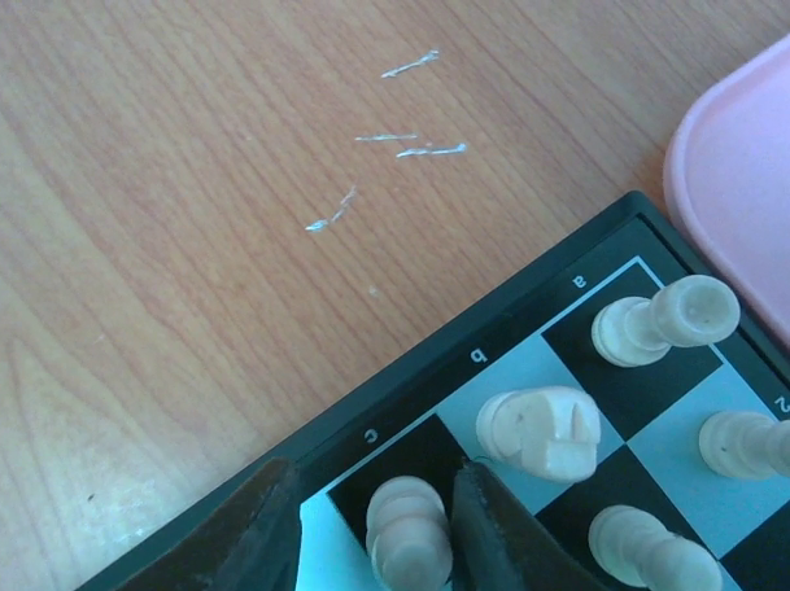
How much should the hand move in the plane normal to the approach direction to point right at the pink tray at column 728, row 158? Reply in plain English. It's 3.9 inches right and 1.9 inches up in the gripper's frame.
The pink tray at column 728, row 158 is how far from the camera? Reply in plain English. Approximately 5.8 inches.
